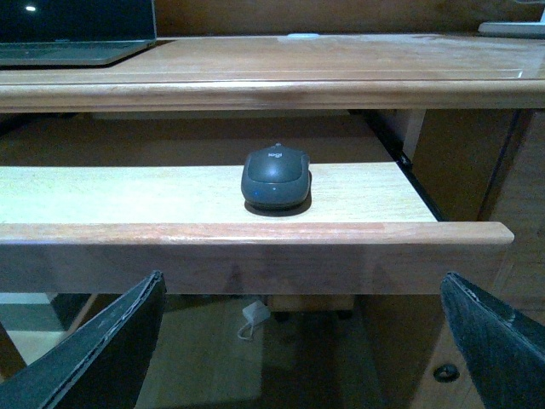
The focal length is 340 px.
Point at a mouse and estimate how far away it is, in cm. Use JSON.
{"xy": [275, 183], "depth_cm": 25.7}
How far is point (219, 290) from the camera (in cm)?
22.8
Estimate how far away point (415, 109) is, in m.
0.35
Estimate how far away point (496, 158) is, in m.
0.39
